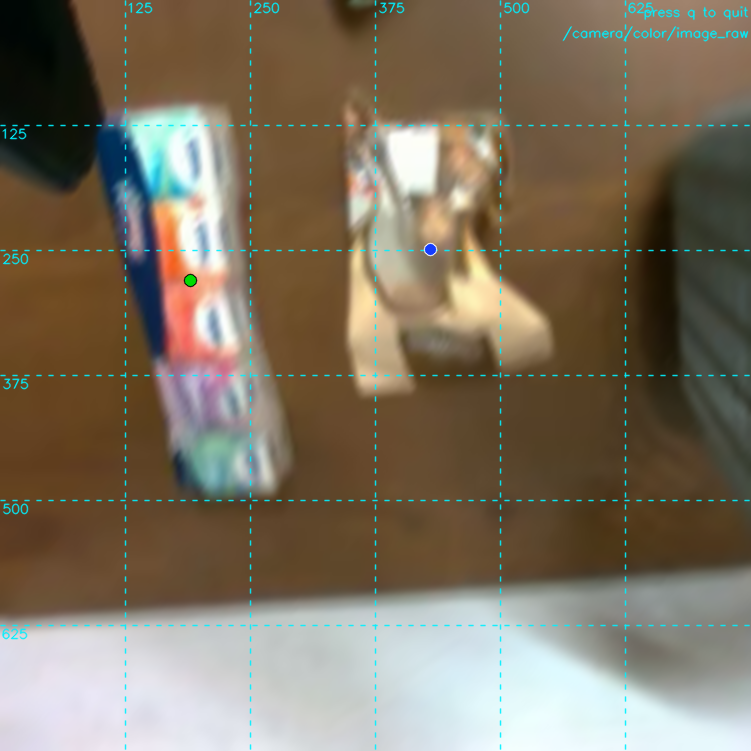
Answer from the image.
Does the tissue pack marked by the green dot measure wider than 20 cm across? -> No
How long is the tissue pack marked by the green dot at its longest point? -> I'd guess 27.0 cm.
